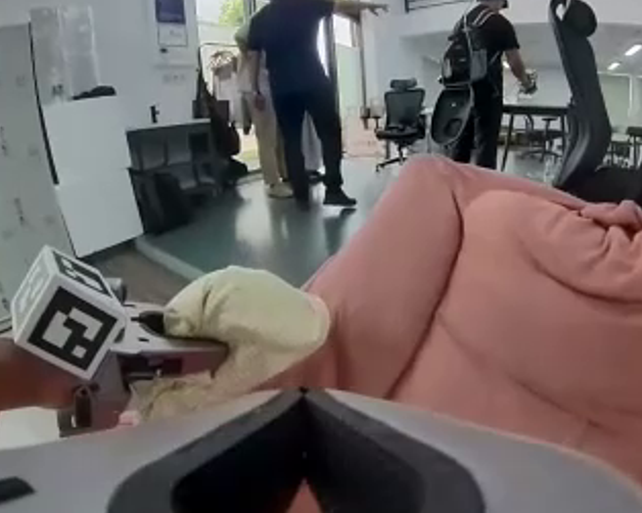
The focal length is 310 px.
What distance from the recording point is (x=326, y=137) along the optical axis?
2.117 meters

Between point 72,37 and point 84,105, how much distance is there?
0.544m

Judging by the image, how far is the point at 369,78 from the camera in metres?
5.092

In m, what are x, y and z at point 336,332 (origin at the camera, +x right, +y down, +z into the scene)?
(0.022, 0.109, 0.438)

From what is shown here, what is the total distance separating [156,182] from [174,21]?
170.1 centimetres

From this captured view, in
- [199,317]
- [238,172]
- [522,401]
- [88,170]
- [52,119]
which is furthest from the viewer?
[238,172]

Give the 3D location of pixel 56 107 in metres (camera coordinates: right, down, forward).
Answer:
(-1.644, -0.917, 1.429)

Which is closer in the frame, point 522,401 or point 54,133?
point 522,401

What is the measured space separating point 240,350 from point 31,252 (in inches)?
85.71

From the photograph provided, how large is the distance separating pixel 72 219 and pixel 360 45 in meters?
5.339

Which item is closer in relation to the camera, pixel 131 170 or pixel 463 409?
pixel 463 409

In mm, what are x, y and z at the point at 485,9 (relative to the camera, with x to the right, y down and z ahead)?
(1172, -1707, 1659)

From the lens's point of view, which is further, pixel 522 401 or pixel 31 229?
pixel 31 229

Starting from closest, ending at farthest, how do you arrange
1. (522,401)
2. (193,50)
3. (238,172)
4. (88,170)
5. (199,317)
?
(199,317)
(522,401)
(88,170)
(193,50)
(238,172)

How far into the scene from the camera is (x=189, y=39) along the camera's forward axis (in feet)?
7.903

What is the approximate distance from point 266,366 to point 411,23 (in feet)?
23.868

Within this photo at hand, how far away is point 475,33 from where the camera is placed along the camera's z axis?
167.8 centimetres

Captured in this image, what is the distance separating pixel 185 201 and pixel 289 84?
1.131 m

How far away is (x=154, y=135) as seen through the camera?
7.214ft

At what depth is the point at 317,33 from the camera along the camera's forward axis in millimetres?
1823

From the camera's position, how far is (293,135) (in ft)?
6.930

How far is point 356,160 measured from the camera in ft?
14.442

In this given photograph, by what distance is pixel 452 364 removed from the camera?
1.284ft
